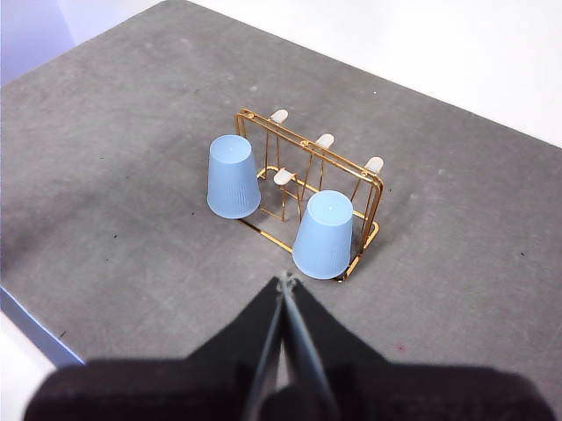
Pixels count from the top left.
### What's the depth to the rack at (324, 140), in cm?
55.7 cm

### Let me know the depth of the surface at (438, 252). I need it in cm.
61.8 cm

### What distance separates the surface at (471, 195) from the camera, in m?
0.686 m

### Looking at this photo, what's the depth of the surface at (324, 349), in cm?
8.4 cm

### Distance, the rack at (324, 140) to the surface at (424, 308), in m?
0.277 m

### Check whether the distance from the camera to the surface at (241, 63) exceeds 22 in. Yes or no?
yes

